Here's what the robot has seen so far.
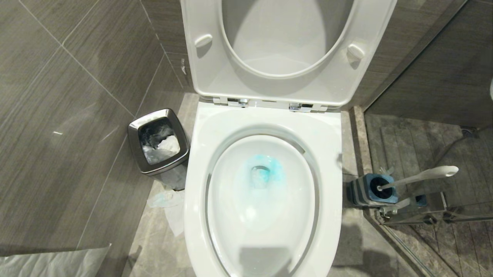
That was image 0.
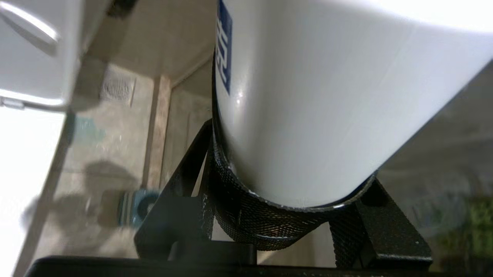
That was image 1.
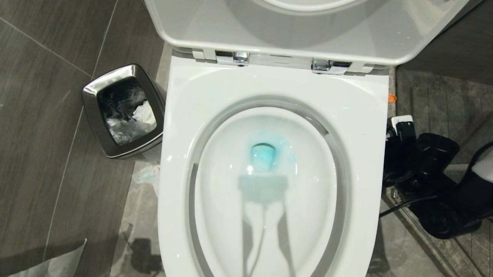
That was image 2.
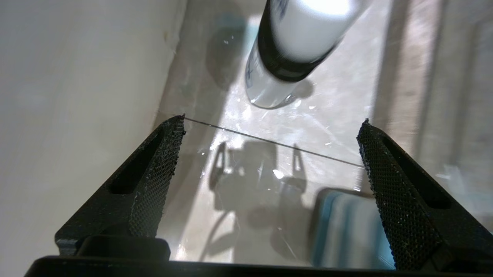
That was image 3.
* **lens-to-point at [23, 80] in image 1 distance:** 32.1 centimetres
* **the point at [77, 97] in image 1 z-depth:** 78.7 centimetres
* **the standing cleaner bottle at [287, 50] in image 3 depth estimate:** 19.7 centimetres
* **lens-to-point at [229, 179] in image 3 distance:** 36.5 centimetres
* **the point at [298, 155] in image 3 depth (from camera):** 38.0 centimetres
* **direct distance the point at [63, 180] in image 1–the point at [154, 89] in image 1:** 44.4 centimetres
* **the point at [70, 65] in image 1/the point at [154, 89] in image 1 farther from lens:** the point at [154, 89] in image 1
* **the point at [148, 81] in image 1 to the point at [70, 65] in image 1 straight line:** 69.2 centimetres
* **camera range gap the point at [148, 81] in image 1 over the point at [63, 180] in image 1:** 26.1 centimetres
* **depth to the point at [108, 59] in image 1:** 86.2 centimetres
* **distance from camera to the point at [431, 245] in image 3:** 6.8 centimetres
